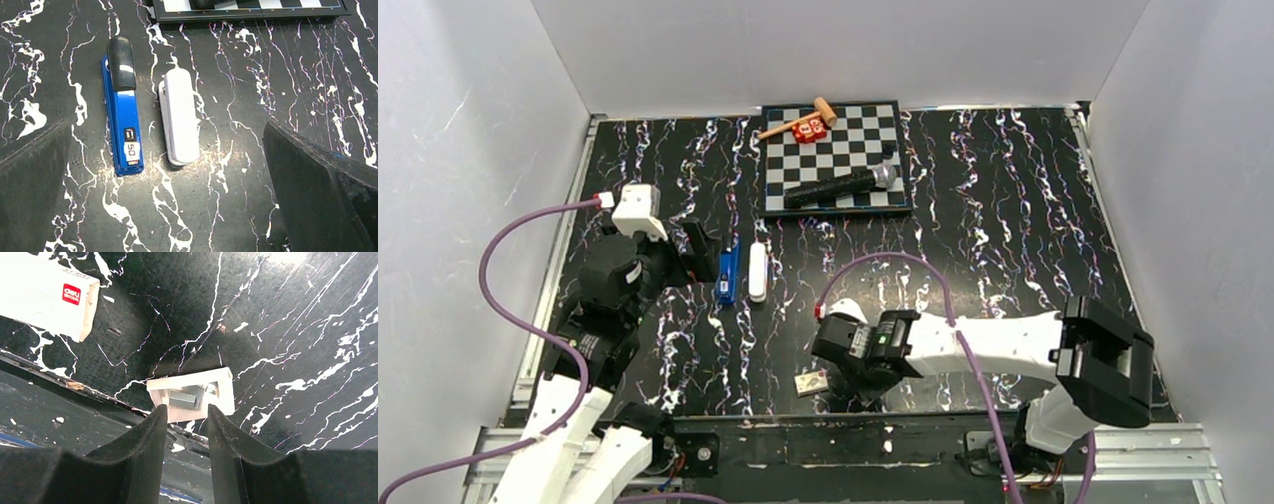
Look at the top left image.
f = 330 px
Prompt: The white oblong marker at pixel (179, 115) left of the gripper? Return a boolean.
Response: False

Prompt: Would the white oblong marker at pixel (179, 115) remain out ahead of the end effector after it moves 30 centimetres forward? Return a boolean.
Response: False

